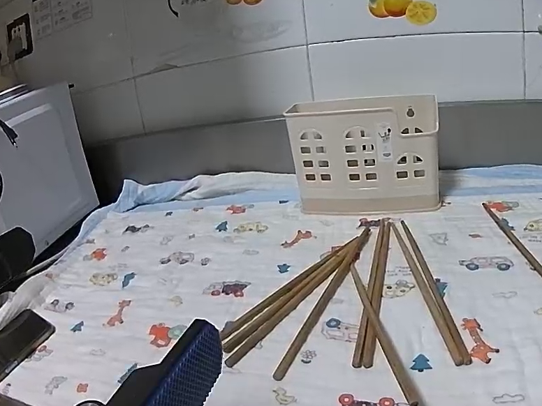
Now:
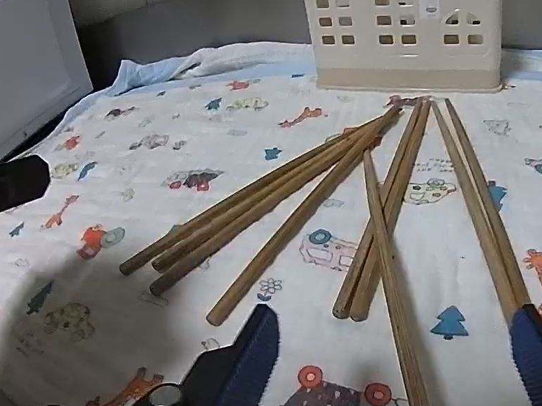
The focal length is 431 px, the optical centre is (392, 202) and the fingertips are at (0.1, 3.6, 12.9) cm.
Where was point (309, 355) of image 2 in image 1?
[342, 388]
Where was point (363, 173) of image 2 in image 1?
[352, 279]
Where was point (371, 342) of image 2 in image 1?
[377, 377]
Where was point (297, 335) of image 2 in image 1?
[332, 379]
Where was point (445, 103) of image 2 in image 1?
[401, 223]
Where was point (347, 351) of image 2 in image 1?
[364, 384]
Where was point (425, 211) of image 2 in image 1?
[397, 301]
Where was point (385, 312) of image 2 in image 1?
[384, 359]
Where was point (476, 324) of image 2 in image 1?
[436, 362]
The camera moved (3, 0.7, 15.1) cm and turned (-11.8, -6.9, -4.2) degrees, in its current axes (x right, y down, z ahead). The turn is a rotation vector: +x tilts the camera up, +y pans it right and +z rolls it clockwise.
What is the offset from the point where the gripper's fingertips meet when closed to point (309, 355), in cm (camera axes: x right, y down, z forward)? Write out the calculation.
In image 1: (342, 388)
Lens distortion: large, but it mostly cancels out here
Without the rotation = (342, 388) rotated by (11.8, 6.9, 4.2) degrees = (386, 287)
Disparity in x = 386 - 309 = 77 px
Pixels from centre = 386 - 392 = -6 px
Depth = (focal length * move right - pixels from centre * move ahead) / disparity = (431 * 3 - (-6) * 15.1) / 77 = (1293 - (-90.6)) / 77 = 1383.6 / 77 = 18.0 cm
Right of the camera ~ -3.7 cm
Down from the camera ~ 6.7 cm
Offset = (right, down, depth) - fingertips = (-3.7, 6.7, 18.0) - (0.1, 3.6, 12.9) = (-3.8, 3.1, 5.1) cm
Is that point where the fingertips would close? no
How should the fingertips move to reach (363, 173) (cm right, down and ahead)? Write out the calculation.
In image 1: (352, 279)
Lens distortion: small
Without the rotation = (352, 279) rotated by (11.8, 6.9, 4.2) degrees = (402, 188)
Disparity in x = 402 - 363 = 39 px
Pixels from centre = 402 - 392 = 10 px
Depth = (focal length * move right - pixels from centre * move ahead) / disparity = (431 * 3 - 10 * 15.1) / 39 = (1293 - 151) / 39 = 1142 / 39 = 29.3 cm
Right of the camera = (x - centre x) * depth / focal length = (363 - 392) * 29.3 / 431 = -2.0 cm
Down from the camera = (y - centre y) * depth / focal length = (173 - 202) * 29.3 / 431 = -2.0 cm
Offset = (right, down, depth) - fingertips = (-2.0, -2.0, 29.3) - (0.1, 3.6, 12.9) = (-2.1, -5.6, 16.4) cm
Is that point where the fingertips would close? no
